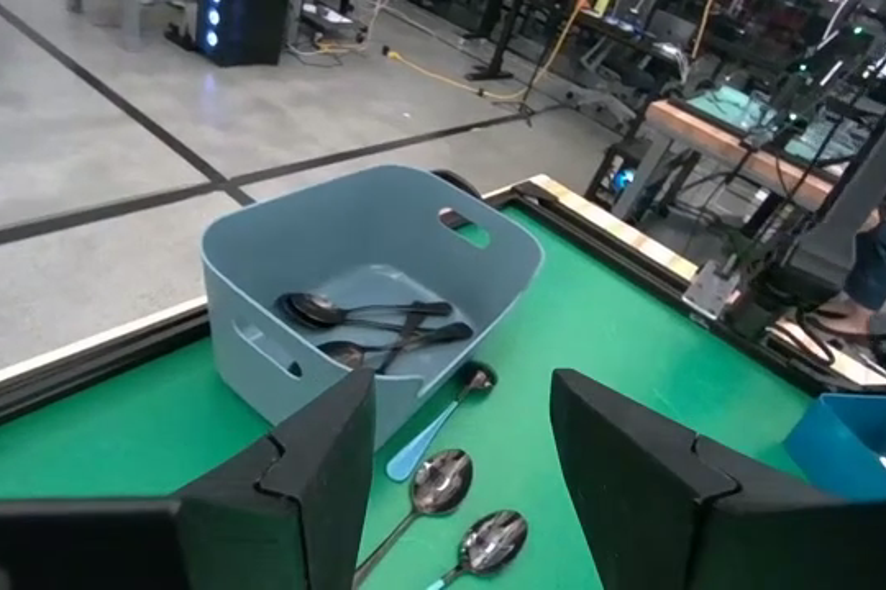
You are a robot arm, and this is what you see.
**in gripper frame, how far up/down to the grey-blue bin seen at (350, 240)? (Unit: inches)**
2.7 inches down

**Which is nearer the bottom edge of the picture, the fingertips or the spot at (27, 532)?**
the spot at (27, 532)

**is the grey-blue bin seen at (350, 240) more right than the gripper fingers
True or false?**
false

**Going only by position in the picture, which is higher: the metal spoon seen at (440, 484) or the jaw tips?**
the jaw tips

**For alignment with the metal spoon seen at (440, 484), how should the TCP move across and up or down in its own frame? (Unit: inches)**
0.3 inches right, 8.0 inches down

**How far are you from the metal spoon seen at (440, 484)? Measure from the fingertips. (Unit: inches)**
11.8 inches

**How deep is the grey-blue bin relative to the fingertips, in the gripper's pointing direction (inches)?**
16.3 inches

